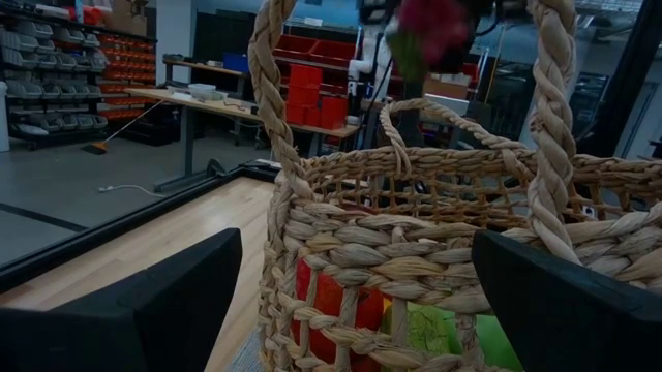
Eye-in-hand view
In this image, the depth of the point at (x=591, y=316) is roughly 0.065m.
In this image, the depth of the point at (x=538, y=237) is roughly 0.127m.
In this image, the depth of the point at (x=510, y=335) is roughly 0.089m.
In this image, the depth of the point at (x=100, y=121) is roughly 3.623m.
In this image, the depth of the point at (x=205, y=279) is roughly 0.080m.
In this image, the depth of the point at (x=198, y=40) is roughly 4.335m.
